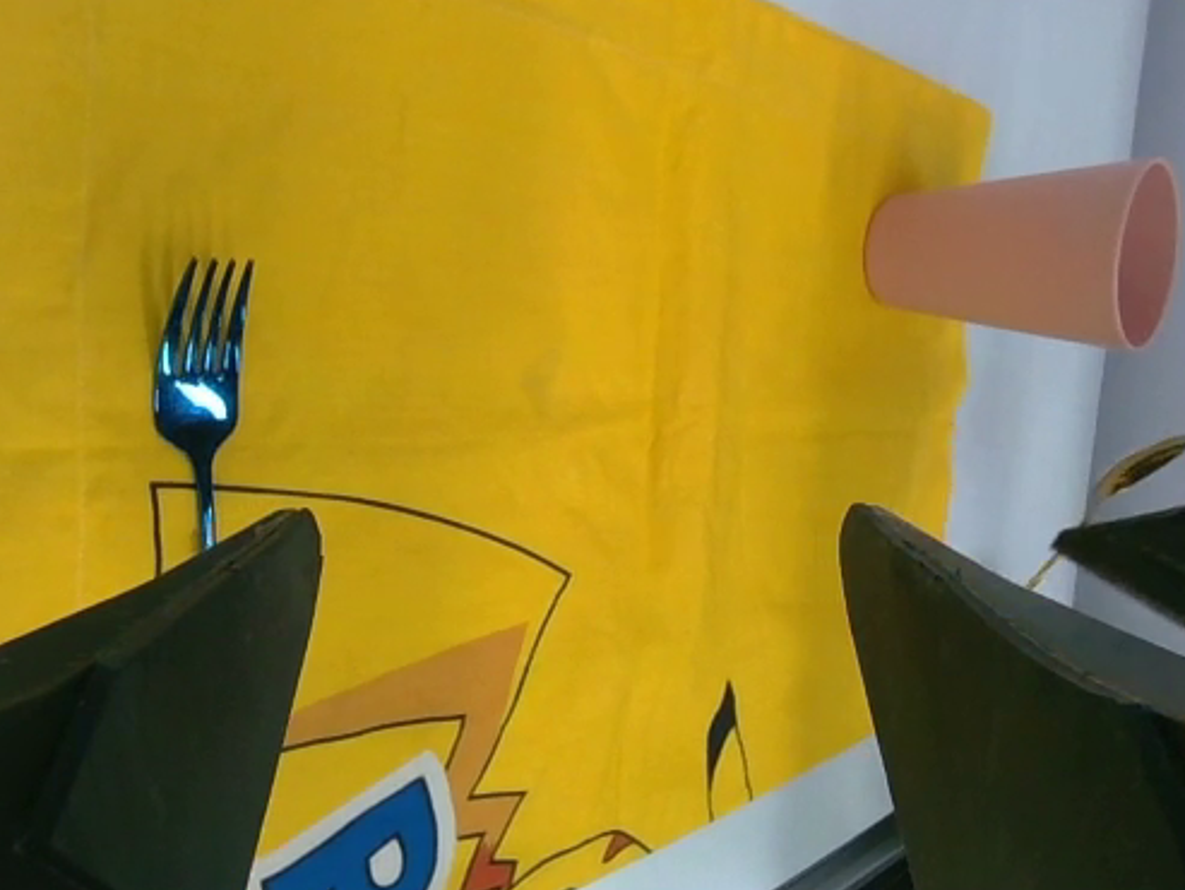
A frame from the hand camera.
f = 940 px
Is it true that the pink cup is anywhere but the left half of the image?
Yes
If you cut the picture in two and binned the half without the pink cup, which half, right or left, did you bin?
Left
